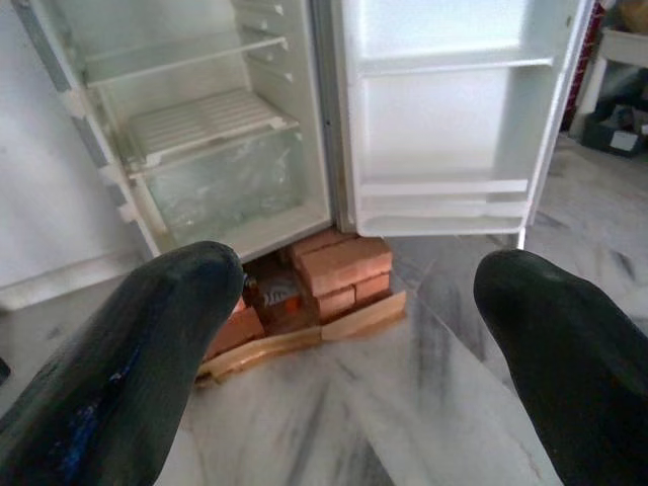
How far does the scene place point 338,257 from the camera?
0.931 metres

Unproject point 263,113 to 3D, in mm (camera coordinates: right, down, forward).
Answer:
(-140, -288, 921)

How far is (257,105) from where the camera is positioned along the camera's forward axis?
963 mm

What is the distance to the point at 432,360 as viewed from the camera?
3.054ft

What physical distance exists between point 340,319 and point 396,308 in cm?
14.5

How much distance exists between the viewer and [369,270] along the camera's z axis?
3.104 ft

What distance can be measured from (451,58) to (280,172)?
43.8cm

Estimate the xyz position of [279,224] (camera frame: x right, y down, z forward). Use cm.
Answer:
(-11.1, -4.4, 98.4)

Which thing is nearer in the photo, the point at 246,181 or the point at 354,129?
the point at 354,129

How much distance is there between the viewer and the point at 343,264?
36.03 inches

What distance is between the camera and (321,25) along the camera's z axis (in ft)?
2.305

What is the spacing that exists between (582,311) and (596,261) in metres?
1.259

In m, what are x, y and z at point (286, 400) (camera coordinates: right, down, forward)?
(-0.088, 0.342, 0.897)

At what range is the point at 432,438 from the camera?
0.803 m

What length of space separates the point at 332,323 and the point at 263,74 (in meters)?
0.596

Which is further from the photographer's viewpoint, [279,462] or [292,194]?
[292,194]

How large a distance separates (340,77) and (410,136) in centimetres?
18.6

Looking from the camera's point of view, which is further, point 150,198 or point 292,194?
point 292,194

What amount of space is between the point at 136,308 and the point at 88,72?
0.876 m

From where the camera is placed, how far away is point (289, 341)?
94.9 cm

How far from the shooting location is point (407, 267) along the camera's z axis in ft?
3.824
